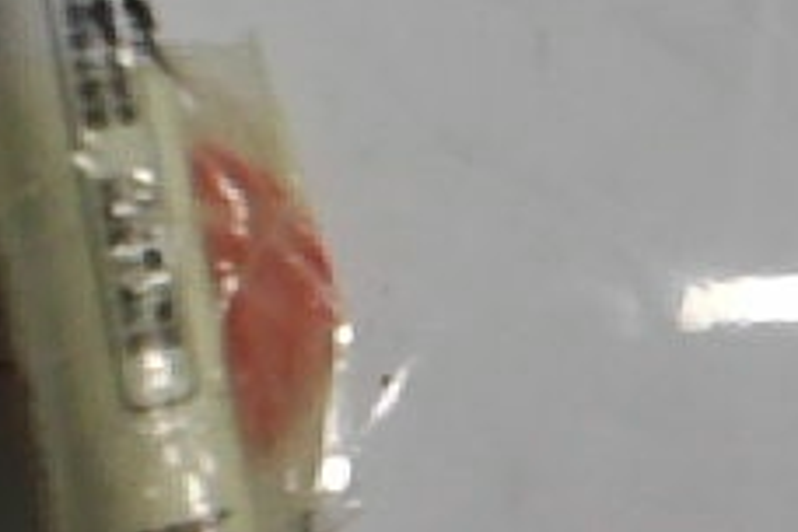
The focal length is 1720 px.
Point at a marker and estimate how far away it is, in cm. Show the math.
Pixel: (57, 61)
Edge pixels: (30, 385), (222, 345)
Size in pixels = √((222 − 30)² + (385 − 345)²) = 196 px
Physical size ≈ 1.5 cm
Distance from the camera = focal length × physical size ÷ size in pixels = 1720 × 1.5 ÷ 196 = 13.2 cm
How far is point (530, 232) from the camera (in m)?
0.17
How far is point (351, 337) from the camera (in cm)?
15.8
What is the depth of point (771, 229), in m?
0.17
